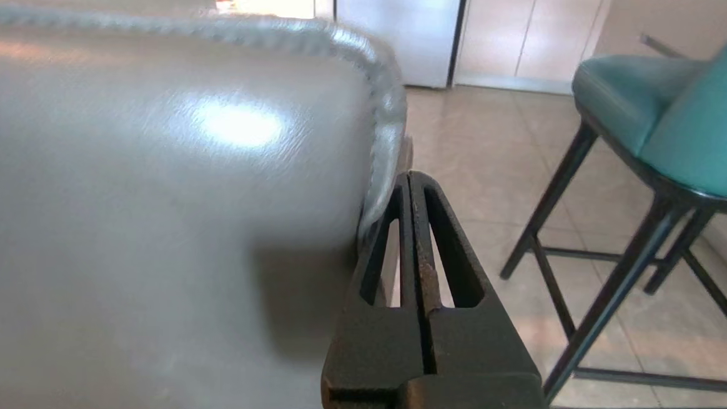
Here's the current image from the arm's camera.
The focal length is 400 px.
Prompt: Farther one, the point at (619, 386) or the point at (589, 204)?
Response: The point at (589, 204)

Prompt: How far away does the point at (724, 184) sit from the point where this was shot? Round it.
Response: 0.5m

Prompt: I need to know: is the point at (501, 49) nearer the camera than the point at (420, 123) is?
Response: No

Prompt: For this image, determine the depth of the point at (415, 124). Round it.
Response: 1.8m

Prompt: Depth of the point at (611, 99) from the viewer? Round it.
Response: 0.7m

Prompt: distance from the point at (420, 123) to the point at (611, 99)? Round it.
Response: 1.2m

